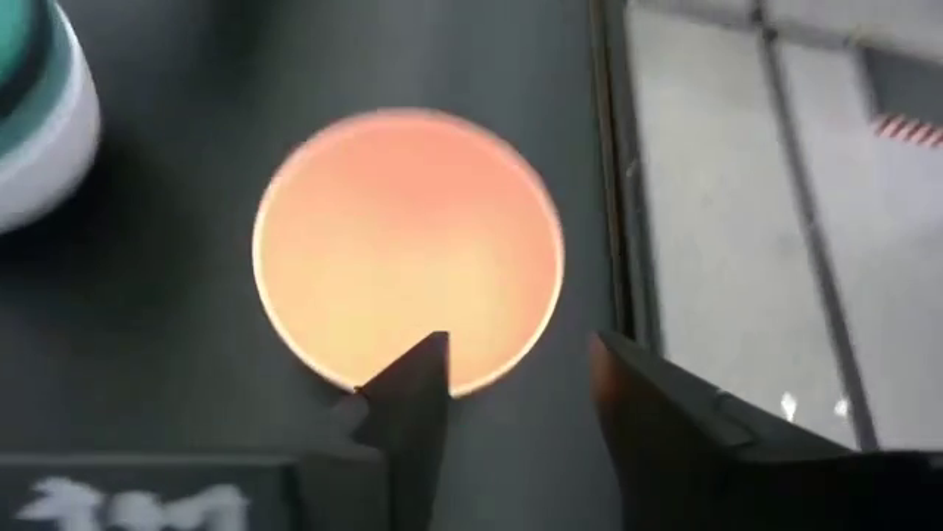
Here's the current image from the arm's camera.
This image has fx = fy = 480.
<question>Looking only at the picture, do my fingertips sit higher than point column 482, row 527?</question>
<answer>Yes.</answer>
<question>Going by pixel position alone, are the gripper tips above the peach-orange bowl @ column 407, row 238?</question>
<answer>No.</answer>
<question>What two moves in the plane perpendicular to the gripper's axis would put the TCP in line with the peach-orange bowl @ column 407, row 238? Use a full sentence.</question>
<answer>To center the peach-orange bowl @ column 407, row 238 on the tool axis, the gripper moves 0.053 metres to the left and 0.033 metres down.</answer>
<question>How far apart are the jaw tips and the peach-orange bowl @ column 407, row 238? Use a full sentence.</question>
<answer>The distance from the fingertips to the peach-orange bowl @ column 407, row 238 is 0.200 metres.</answer>
